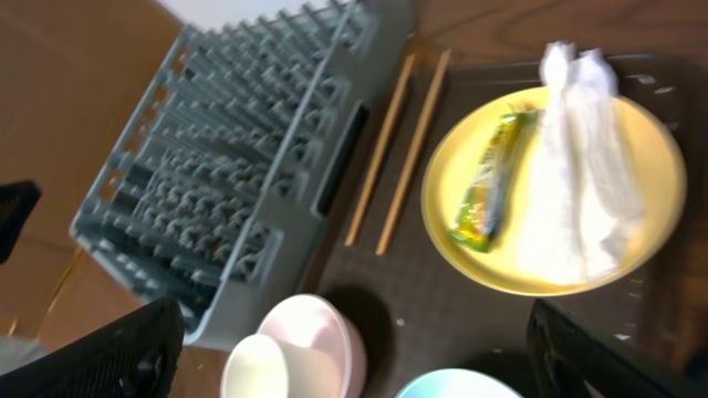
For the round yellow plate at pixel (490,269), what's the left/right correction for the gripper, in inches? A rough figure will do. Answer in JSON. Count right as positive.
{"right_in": 5}
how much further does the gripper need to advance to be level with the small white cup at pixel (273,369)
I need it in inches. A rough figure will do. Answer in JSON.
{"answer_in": 5}
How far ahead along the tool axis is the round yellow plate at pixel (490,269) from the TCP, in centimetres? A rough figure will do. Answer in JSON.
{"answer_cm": 17}
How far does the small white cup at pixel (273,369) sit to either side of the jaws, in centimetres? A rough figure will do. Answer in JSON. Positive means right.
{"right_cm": -6}
